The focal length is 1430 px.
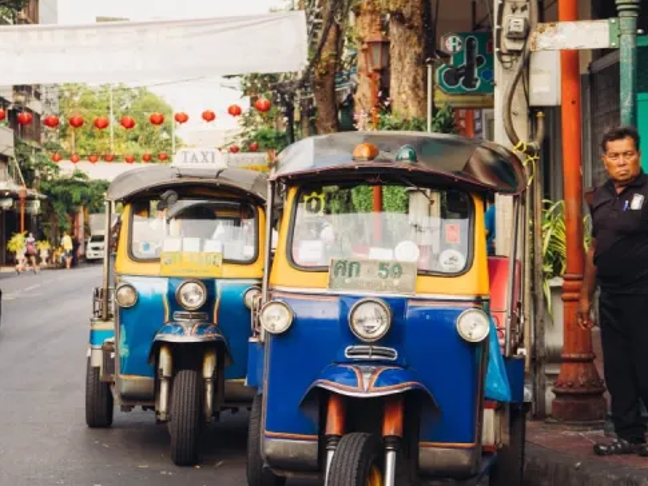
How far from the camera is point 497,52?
10.1 metres

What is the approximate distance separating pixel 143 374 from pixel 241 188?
1.55 metres

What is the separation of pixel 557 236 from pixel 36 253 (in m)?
52.6

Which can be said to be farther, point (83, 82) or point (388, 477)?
point (83, 82)

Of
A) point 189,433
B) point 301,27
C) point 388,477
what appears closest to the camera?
point 388,477

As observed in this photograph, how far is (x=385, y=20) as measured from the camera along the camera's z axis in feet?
70.2

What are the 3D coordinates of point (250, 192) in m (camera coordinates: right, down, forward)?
(-0.54, -0.37, 10.51)

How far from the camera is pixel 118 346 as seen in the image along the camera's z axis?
10027 mm

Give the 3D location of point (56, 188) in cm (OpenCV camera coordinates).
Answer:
(-1493, -302, 7949)

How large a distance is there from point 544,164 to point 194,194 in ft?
41.5

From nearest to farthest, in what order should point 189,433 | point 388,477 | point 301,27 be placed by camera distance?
point 388,477
point 189,433
point 301,27

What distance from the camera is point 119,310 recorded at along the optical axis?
10032 mm

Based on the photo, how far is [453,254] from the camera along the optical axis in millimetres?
7150

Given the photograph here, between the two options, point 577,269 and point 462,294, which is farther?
point 577,269

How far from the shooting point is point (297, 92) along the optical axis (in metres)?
42.9

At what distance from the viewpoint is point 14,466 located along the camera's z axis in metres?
9.14

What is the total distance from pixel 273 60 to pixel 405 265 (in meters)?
17.7

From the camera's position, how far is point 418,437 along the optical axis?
688cm

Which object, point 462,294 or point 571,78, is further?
point 571,78

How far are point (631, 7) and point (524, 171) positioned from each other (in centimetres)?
202

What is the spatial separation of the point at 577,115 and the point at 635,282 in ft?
6.55

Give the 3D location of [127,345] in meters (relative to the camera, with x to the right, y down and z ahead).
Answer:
(-1.38, 0.72, 10.01)

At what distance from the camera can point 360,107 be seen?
64.1ft
